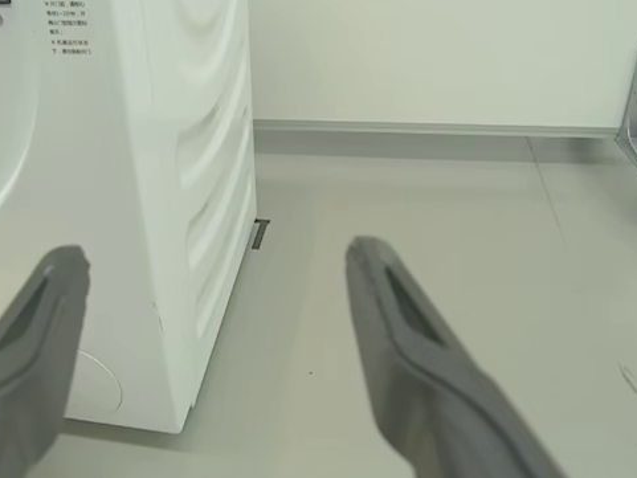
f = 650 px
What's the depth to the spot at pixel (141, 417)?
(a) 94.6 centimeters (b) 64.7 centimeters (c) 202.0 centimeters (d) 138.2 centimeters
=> (b)
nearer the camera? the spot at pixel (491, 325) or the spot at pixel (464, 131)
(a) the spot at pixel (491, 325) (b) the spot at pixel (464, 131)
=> (a)
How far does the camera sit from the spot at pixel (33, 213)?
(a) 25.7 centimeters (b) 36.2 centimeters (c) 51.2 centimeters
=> (c)
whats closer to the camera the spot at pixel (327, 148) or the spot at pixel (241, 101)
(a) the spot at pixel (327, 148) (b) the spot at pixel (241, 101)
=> (b)
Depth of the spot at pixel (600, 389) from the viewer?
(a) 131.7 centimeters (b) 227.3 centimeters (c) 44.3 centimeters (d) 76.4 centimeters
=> (d)
